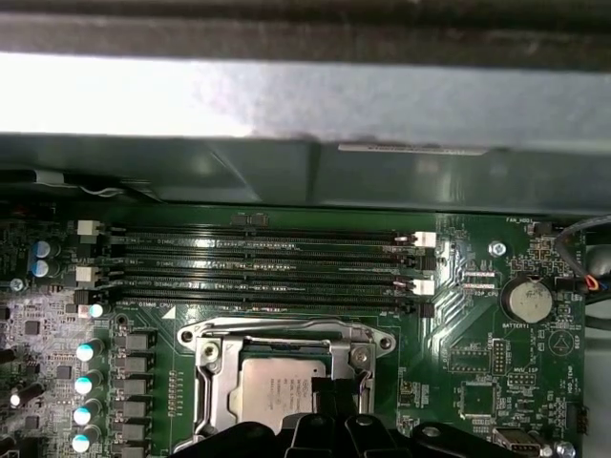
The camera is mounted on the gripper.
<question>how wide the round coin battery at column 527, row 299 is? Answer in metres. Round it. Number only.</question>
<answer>0.02</answer>
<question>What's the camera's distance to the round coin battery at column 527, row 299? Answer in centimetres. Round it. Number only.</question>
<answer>17</answer>
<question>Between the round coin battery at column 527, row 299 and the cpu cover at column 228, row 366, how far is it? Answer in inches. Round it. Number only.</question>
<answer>6</answer>
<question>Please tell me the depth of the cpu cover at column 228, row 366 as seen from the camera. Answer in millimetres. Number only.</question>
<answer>172</answer>
